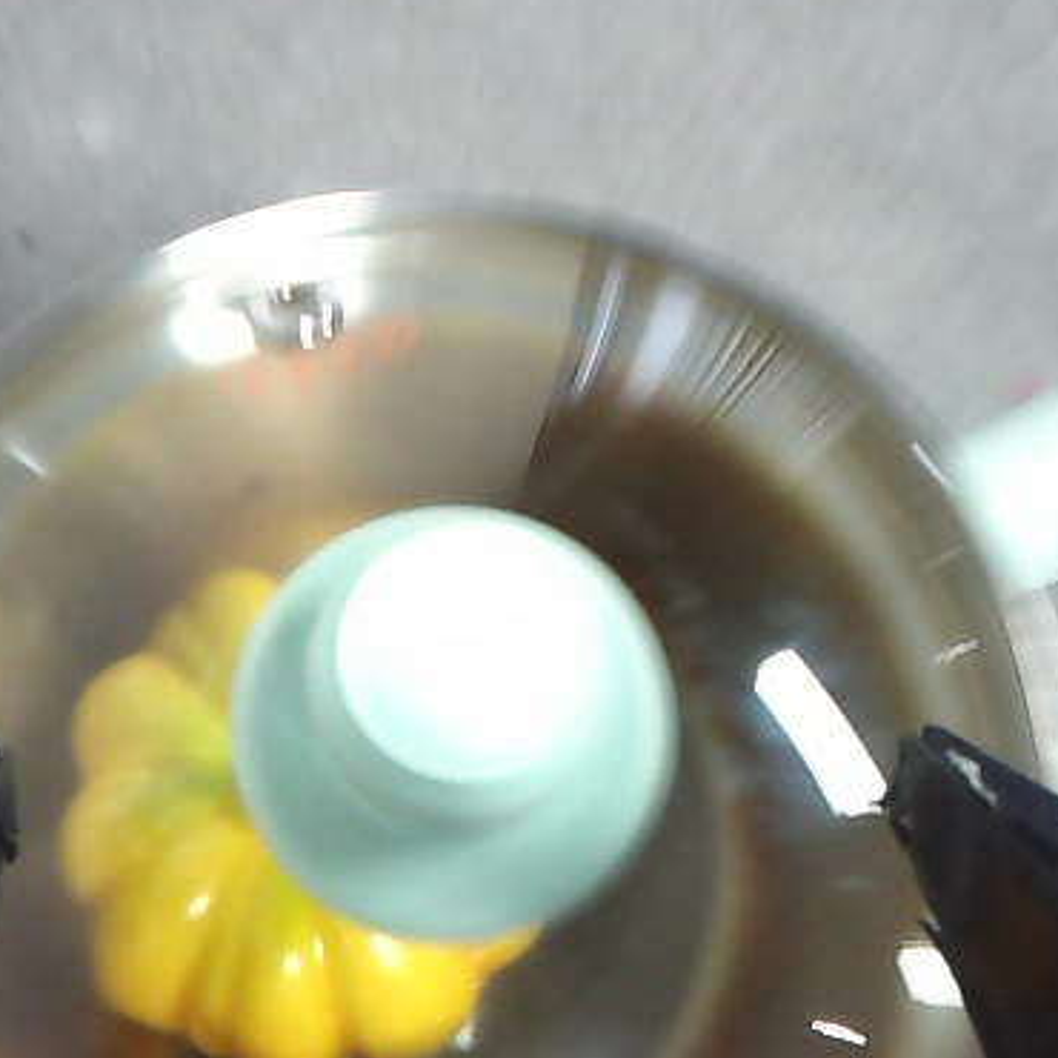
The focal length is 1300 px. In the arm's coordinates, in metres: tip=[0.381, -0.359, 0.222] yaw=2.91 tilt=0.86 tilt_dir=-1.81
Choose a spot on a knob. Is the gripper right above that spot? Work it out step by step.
Knob: pixel (453, 722)
Where the gripper would land: (469, 785)
Error right in the image ≈ -0.001 m
Error up in the image ≈ 0.005 m
Image right, in the arm's axes = (cos(yaw), sin(yaw)) = (cos(2.91), sin(2.91)) = (-0.973, 0.230)
Image up, in the arm's axes = (-sin(yaw), cos(yaw)) = (-0.230, -0.973)
Move = error right × image right + error up × image up = -0.001 × (-0.973, 0.230) + 0.005 × (-0.230, -0.973) = (0.000, -0.005) m
New position = tip + move = (0.381, -0.359) + (0.000, -0.005) = (0.381, -0.364) m
Length of the move = √(0.000² + (-0.005)²) = 0.005 m
Lined up (within 0.02 m)? 0.005 < 0.02, so yes
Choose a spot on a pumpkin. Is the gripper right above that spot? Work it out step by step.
Pumpkin: pixel (195, 922)
Where the gripper would land: (469, 785)
Error right in the image ≈ -0.039 m
Error up in the image ≈ 0.000 m
Image right, in the arm's axes = (cos(yaw), sin(yaw)) = (cos(2.91), sin(2.91)) = (-0.973, 0.230)
Image up, in the arm's axes = (-sin(yaw), cos(yaw)) = (-0.230, -0.973)
Move = error right × image right + error up × image up = -0.039 × (-0.973, 0.230) + 0.000 × (-0.230, -0.973) = (0.038, -0.009) m
New position = tip + move = (0.381, -0.359) + (0.038, -0.009) = (0.419, -0.368) m
Length of the move = √(0.038² + (-0.009)²) = 0.039 m
Lined up (within 0.02 m)? 0.039 ≥ 0.02, so no
